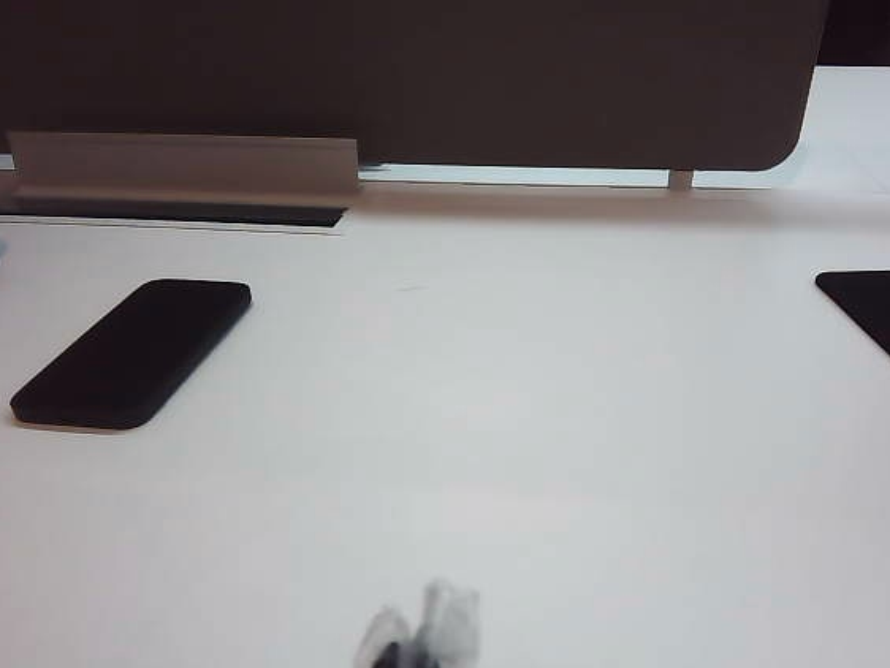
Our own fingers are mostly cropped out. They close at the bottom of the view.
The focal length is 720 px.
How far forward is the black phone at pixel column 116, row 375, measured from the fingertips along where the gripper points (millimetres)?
290 millimetres
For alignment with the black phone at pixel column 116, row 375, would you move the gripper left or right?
left
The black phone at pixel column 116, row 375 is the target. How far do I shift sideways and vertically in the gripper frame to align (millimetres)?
left: 205 millimetres, down: 136 millimetres
